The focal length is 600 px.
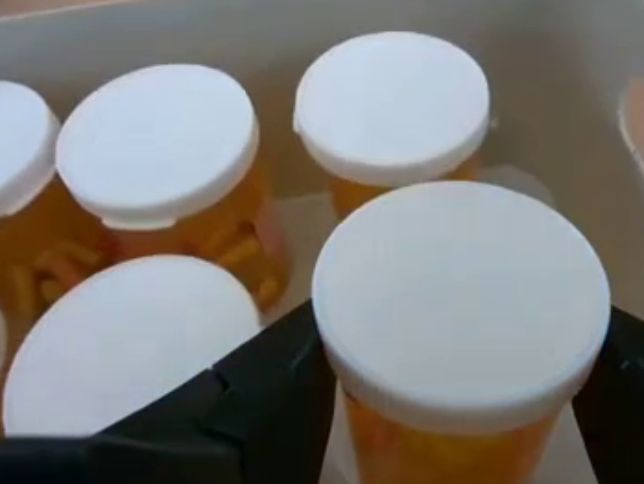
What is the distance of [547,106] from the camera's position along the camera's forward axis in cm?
17.2

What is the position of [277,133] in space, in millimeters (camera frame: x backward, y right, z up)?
(-182, -13, 33)

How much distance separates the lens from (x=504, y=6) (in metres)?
0.154

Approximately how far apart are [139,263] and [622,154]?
0.389 ft

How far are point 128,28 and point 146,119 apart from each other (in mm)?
27

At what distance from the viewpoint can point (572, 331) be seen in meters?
0.082

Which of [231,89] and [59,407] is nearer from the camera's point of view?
[59,407]

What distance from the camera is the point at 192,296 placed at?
12.0 cm

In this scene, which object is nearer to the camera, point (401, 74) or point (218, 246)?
point (401, 74)

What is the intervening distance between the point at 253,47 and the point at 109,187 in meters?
0.053

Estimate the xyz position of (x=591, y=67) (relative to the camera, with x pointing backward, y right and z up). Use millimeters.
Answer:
(-149, 71, 46)

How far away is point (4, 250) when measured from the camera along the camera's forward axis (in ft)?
0.515

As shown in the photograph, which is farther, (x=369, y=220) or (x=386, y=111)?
(x=386, y=111)

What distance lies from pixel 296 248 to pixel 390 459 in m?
0.104

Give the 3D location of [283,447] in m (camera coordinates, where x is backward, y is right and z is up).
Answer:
(-0.062, -0.004, -0.021)

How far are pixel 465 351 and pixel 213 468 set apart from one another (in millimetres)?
46

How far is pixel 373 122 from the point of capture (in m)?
0.132

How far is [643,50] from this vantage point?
128mm

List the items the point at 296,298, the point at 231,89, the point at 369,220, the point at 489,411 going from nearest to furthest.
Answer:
the point at 489,411 < the point at 369,220 < the point at 231,89 < the point at 296,298

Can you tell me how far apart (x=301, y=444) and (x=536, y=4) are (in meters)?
0.134

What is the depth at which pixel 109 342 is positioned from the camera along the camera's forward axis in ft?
0.384

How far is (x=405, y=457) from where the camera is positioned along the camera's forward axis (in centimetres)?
9.6

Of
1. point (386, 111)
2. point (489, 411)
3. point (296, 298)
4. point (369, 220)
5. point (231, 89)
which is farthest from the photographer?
point (296, 298)
